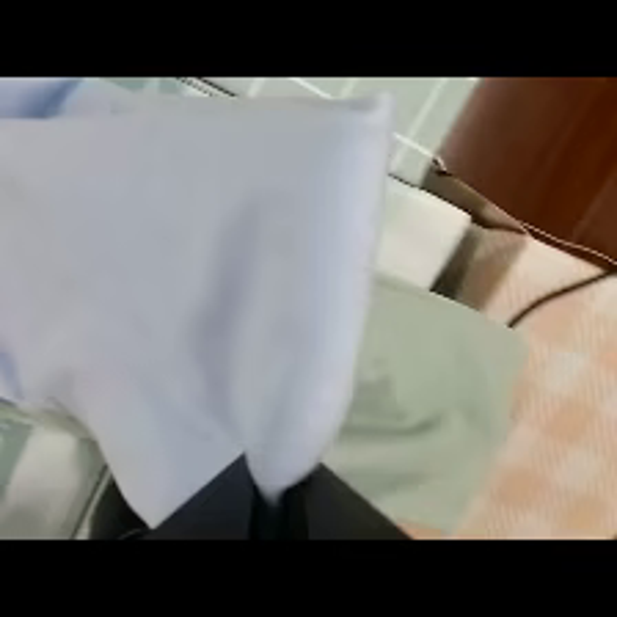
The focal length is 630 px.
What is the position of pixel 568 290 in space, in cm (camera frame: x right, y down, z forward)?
(24.1, -4.2, 50.7)

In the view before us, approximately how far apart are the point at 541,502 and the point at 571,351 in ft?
0.47

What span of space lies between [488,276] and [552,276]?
0.179 feet

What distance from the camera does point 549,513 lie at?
569mm

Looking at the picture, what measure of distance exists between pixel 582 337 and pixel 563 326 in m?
0.02

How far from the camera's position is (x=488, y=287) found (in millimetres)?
493

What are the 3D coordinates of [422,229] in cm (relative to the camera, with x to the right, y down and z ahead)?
(11.1, -8.1, 45.3)

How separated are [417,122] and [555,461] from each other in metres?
0.32

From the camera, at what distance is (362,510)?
5.71 inches

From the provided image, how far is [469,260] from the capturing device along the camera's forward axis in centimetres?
48.3

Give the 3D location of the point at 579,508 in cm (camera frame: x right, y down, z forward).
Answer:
(28.2, 14.9, 57.2)

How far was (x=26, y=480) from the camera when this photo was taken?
438mm

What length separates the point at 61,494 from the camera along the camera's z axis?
446mm

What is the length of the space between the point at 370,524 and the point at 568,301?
437mm

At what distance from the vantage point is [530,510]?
1.853ft

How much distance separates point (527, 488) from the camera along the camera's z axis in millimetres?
558

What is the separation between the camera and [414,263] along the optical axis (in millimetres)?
460
